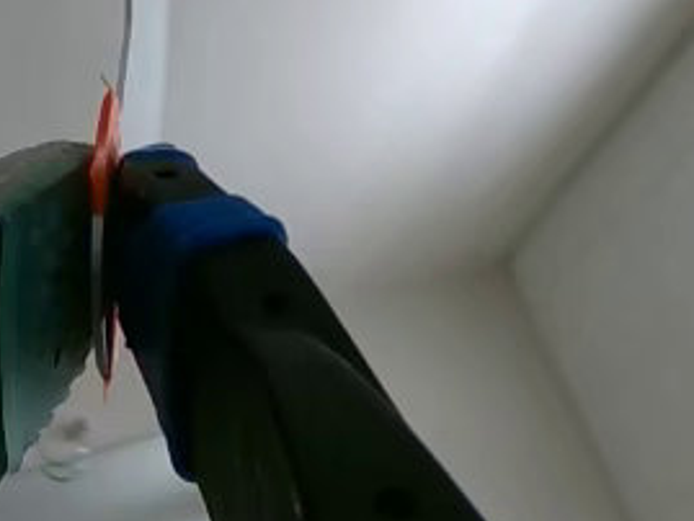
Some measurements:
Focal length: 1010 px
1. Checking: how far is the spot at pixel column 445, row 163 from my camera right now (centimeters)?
It's 208.6 cm away.
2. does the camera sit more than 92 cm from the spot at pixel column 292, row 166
yes
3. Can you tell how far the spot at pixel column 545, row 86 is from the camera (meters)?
Depth: 1.906 m.
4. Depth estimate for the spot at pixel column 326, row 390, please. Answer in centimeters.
Estimated at 8.0 cm.
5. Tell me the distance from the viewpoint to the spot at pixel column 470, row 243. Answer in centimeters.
Roughly 253.2 cm.
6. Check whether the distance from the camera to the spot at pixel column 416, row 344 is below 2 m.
no
